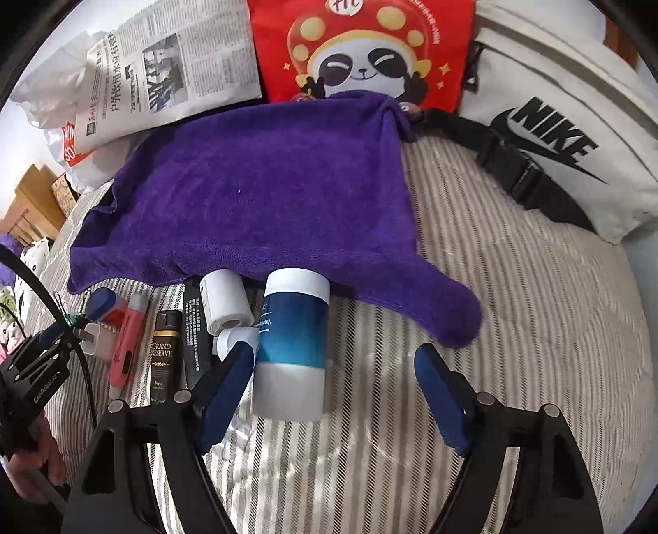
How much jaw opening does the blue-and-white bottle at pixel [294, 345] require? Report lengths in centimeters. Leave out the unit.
3.3
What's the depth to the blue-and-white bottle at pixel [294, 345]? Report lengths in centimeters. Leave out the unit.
11.1
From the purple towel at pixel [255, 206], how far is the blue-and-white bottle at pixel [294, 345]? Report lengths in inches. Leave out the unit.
5.2
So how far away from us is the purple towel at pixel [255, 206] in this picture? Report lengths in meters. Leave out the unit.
0.194
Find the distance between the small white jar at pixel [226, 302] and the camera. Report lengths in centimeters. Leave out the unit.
13.1
